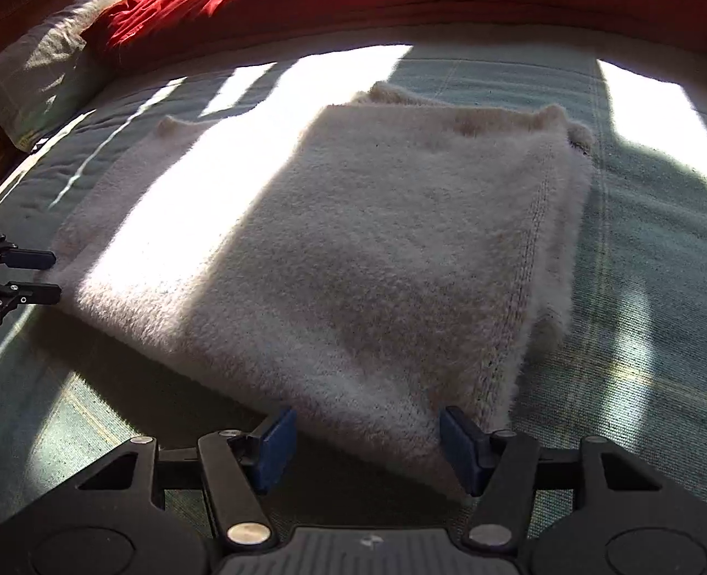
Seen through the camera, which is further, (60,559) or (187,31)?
(187,31)

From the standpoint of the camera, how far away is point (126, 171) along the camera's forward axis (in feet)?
1.101

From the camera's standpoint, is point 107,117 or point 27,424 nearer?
point 27,424

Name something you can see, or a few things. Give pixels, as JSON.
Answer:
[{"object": "grey pillow", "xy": [38, 64]}]

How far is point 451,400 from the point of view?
139 millimetres

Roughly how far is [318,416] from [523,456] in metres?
0.084

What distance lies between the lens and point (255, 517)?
0.061 m

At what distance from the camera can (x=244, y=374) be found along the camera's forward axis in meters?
0.164

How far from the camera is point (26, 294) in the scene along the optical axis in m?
0.241

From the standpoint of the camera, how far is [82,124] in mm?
579

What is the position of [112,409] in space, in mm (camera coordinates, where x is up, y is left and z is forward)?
(-72, 152, 217)

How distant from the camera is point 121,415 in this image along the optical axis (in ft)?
0.700

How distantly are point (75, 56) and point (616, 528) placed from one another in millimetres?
1404

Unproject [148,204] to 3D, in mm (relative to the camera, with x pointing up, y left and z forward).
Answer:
(72, 170, 306)

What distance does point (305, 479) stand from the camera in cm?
15.8

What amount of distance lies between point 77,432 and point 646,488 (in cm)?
28.3

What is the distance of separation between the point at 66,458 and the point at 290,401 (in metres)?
0.174

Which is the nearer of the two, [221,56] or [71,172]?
[71,172]
